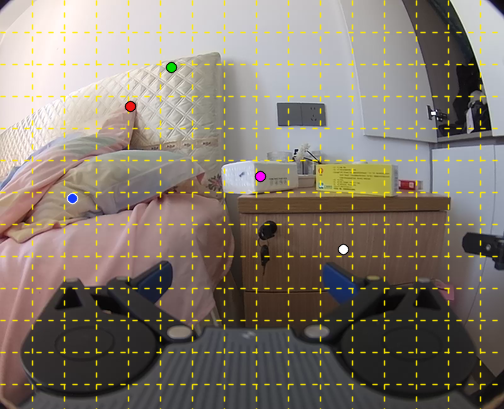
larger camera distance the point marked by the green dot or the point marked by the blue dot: the point marked by the green dot
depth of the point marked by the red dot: 63.8 centimetres
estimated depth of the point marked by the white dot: 35.8 centimetres
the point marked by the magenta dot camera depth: 39.4 centimetres
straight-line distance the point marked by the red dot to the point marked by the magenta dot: 55.3 centimetres
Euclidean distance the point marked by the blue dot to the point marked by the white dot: 43.7 centimetres
